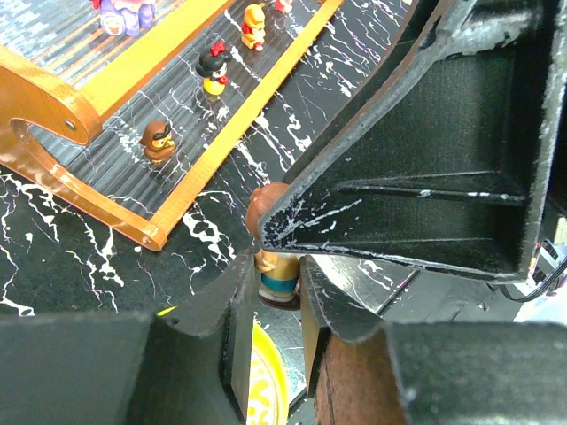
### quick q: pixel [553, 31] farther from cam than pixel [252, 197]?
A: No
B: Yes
A

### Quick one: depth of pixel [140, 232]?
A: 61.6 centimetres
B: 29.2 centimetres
B

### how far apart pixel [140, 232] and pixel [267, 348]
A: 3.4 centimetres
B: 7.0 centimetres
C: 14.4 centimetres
C

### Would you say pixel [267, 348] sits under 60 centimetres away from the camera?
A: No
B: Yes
B

